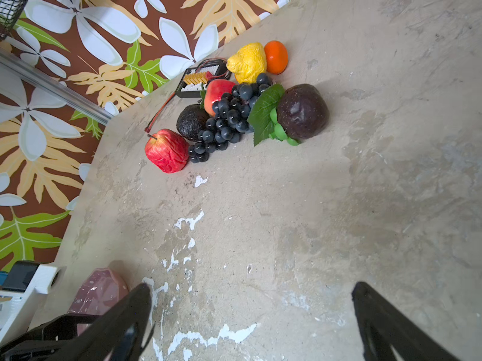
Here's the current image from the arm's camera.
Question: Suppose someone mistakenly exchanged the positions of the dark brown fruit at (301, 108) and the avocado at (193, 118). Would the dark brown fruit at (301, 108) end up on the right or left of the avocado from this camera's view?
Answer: Left.

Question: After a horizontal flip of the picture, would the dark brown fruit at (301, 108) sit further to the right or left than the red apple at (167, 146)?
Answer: Left.

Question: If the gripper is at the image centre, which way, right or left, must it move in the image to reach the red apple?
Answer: Left.

